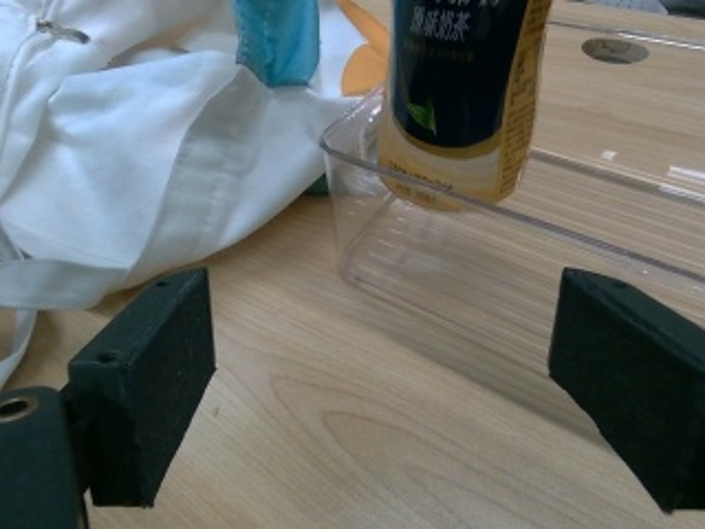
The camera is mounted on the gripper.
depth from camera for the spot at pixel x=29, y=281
20.4cm
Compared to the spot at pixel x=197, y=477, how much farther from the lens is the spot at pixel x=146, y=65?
9.6cm
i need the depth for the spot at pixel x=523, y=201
27.5cm
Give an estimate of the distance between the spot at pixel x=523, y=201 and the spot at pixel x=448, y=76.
13.4cm
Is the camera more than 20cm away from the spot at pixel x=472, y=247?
yep
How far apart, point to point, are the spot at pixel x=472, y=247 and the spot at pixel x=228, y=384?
13.8cm
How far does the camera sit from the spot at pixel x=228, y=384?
20.7cm
